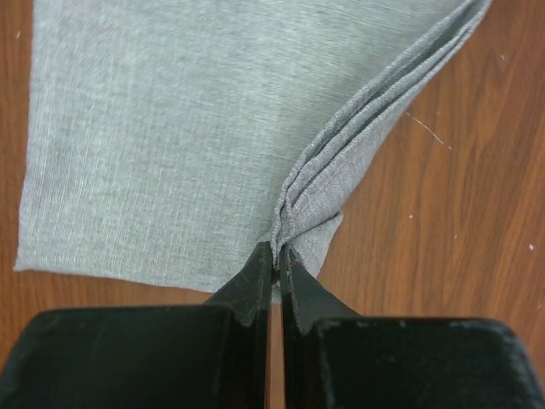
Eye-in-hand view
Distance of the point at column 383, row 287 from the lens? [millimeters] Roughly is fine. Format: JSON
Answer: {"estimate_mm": 235}
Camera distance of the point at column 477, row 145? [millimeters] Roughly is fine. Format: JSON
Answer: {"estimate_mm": 224}
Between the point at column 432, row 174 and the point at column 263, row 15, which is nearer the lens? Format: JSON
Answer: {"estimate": "point at column 263, row 15"}
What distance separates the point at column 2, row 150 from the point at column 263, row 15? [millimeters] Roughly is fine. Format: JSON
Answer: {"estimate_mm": 171}
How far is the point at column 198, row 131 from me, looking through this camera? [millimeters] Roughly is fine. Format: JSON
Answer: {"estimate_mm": 198}
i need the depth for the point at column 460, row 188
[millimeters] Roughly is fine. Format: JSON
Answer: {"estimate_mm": 228}
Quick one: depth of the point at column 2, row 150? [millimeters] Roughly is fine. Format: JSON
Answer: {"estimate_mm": 194}
